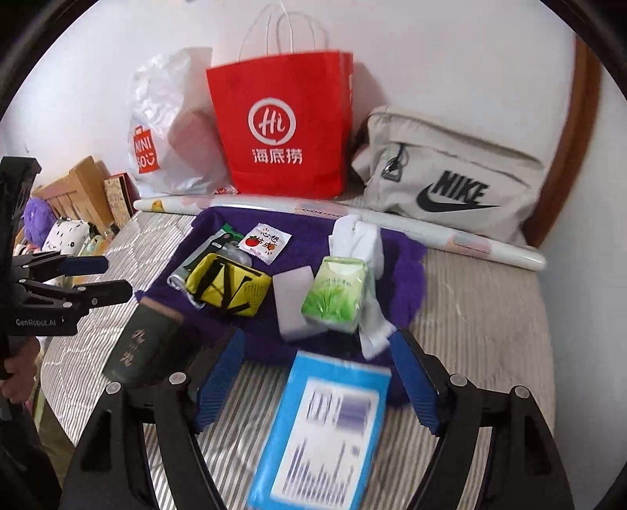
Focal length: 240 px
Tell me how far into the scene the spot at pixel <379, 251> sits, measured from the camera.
28.9 centimeters
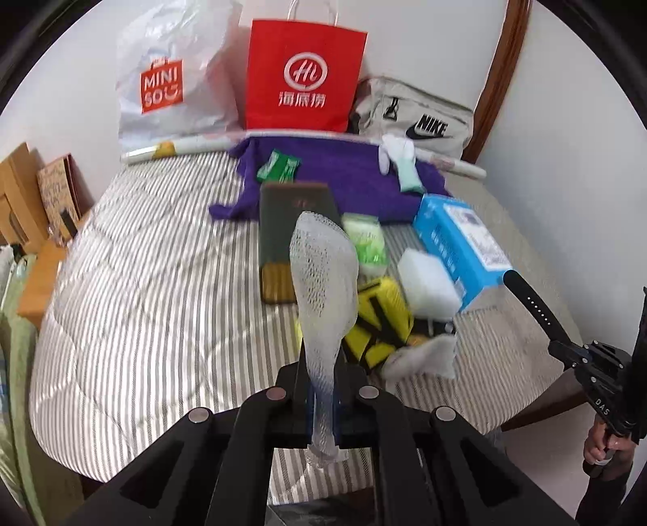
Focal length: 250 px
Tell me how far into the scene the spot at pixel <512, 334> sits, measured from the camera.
26.3 centimeters
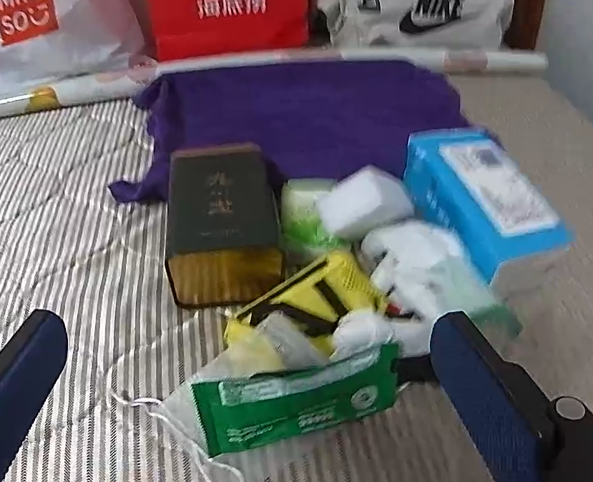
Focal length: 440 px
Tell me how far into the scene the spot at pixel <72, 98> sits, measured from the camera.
49.8 centimeters
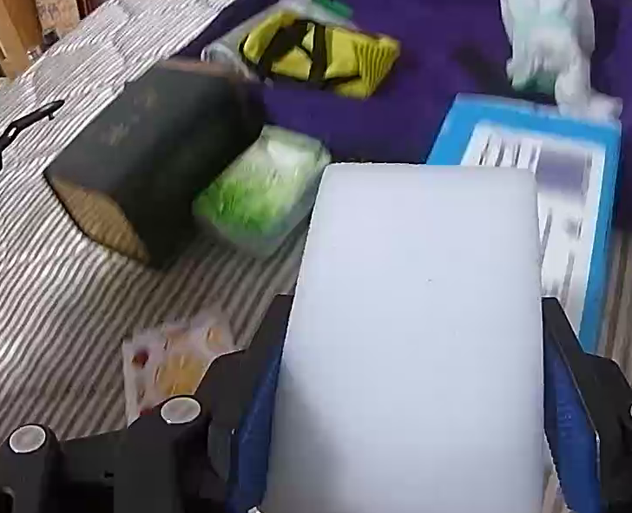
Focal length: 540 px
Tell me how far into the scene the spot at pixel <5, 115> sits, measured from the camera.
48.3 centimeters
